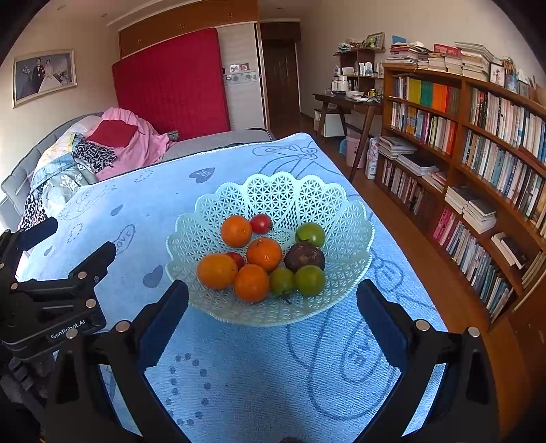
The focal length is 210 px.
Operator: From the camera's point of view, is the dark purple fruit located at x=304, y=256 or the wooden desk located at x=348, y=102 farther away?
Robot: The wooden desk, I'd say.
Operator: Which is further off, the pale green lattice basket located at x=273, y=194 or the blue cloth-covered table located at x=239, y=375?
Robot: The pale green lattice basket, by depth.
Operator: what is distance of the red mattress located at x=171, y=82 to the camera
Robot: Depth: 2.31 m.
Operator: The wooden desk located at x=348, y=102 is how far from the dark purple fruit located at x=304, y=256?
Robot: That's roughly 1.83 m.
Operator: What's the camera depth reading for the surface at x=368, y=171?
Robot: Somewhere near 1.82 m.
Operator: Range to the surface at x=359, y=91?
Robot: Approximately 1.60 m.
